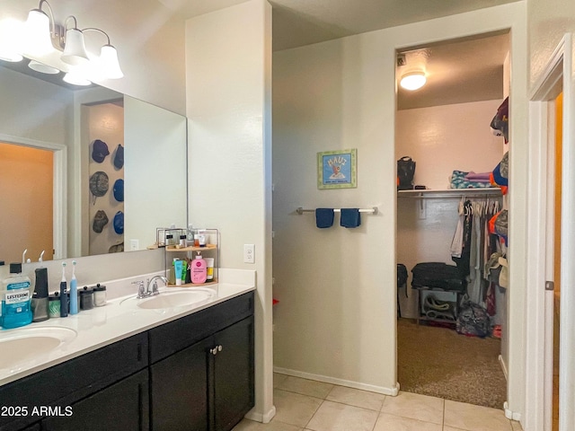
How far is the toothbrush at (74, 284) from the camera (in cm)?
161.1
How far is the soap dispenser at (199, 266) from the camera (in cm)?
226.6
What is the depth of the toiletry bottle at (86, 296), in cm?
170.0
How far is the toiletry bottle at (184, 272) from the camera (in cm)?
226.0
